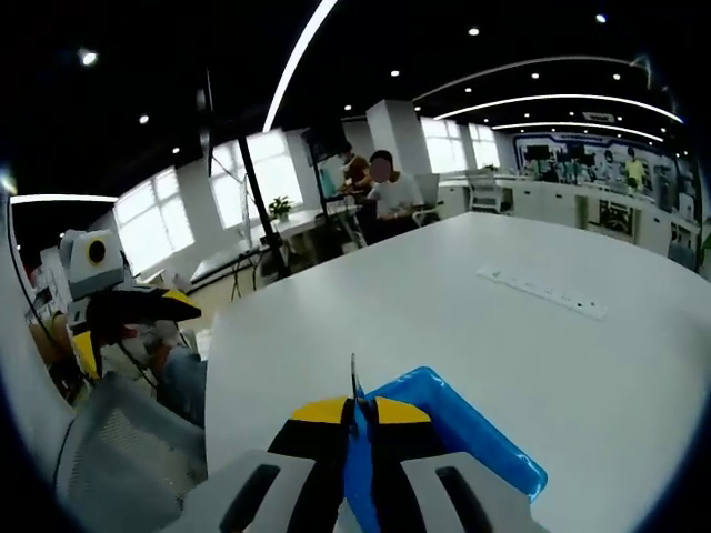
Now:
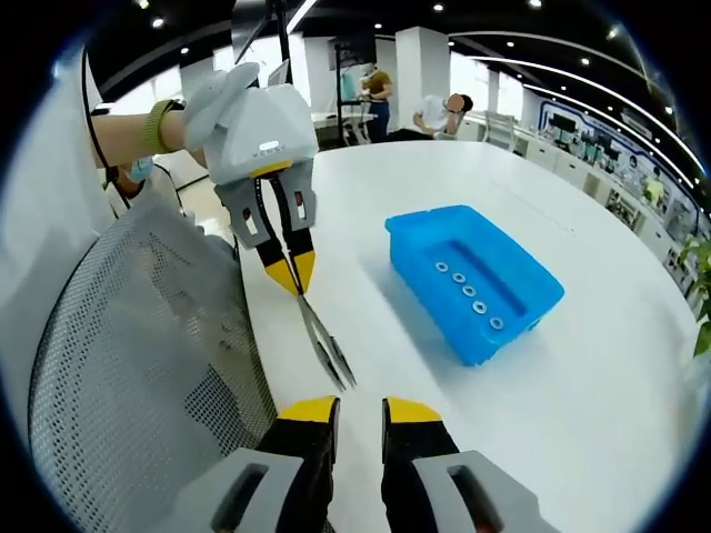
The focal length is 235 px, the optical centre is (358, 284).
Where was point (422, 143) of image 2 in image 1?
[405, 236]
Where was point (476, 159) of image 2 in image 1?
[462, 240]
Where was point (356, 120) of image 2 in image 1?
[343, 215]
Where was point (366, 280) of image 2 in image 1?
hidden
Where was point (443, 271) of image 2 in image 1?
hidden
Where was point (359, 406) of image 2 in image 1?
out of view
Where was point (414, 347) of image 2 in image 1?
out of view
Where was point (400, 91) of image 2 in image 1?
hidden
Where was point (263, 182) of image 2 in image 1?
[237, 322]
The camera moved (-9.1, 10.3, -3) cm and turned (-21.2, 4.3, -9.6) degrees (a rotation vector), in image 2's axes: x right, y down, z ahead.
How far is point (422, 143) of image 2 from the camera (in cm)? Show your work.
Match in image 1: (405, 236)
Lens distortion: too large to triangulate
Depth by eye ≈ 75.2 cm
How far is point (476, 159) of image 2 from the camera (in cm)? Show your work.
Match in image 1: (462, 240)
Lens distortion: too large to triangulate
Depth by eye ≈ 62.7 cm
